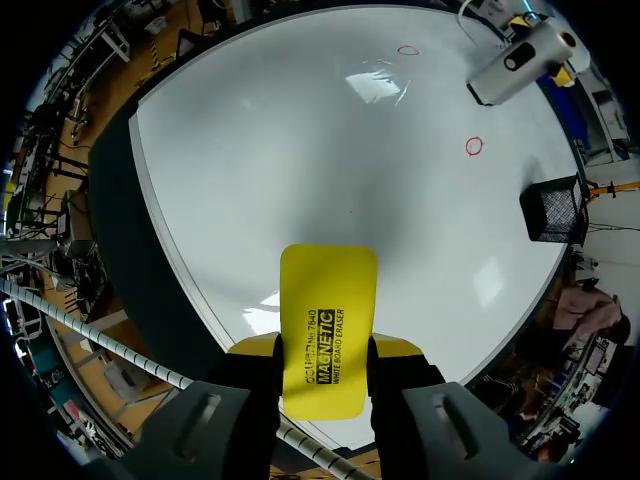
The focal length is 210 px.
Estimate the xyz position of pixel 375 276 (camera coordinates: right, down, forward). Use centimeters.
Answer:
(2.4, 1.5, 9.7)

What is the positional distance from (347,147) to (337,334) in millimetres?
158

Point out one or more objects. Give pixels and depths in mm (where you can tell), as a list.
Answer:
- yellow eraser (329, 311): 94 mm
- probe (515, 65)

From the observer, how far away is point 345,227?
18.1cm

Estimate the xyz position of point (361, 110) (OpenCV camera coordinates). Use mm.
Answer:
(36, -135, 179)

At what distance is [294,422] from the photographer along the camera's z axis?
18.2 cm

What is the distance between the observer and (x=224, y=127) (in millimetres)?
171

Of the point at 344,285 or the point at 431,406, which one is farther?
the point at 344,285

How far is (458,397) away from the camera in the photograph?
0.045 meters

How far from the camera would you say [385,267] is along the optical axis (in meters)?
0.185

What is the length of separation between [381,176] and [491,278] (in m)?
0.182

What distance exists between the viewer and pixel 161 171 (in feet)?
0.549

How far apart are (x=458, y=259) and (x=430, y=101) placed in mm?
185

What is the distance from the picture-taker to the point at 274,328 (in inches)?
7.08

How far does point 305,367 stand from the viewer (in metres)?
0.092

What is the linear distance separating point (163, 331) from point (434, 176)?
1.114 feet

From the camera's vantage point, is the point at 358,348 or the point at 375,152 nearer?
the point at 358,348

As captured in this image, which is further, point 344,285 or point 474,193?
point 474,193
